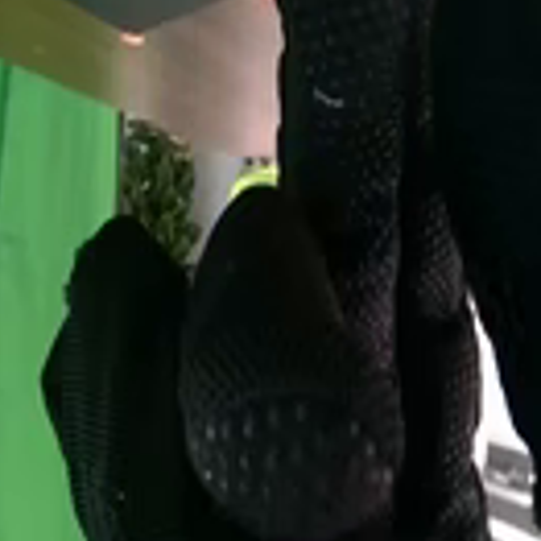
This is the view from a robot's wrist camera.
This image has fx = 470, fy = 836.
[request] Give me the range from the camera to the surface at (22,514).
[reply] 1196 millimetres.
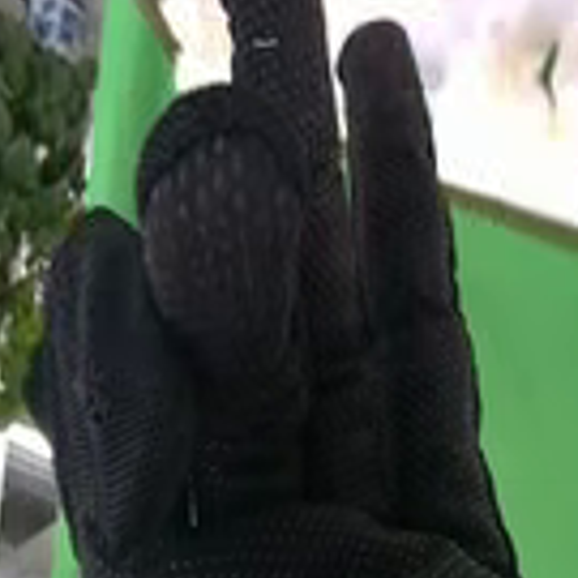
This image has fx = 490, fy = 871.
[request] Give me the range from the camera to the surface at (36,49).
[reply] 2672 millimetres.
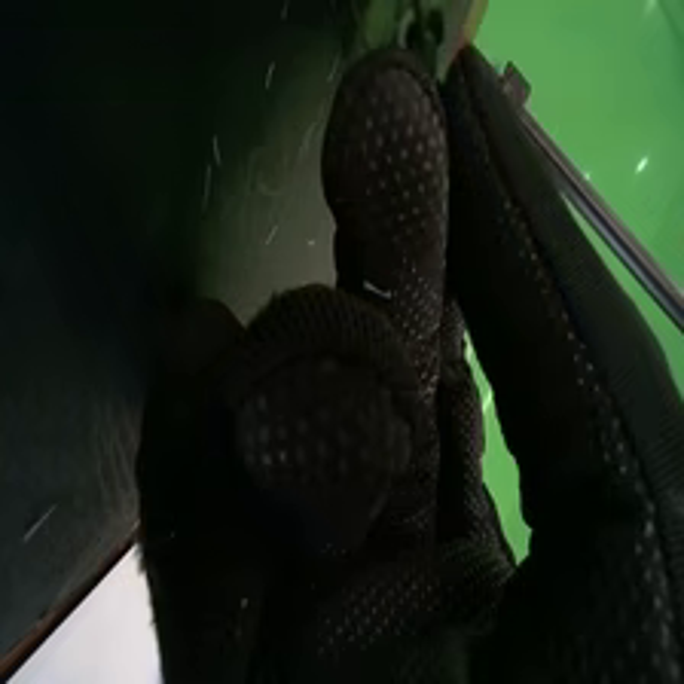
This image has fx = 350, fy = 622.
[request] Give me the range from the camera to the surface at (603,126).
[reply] 1008 millimetres.
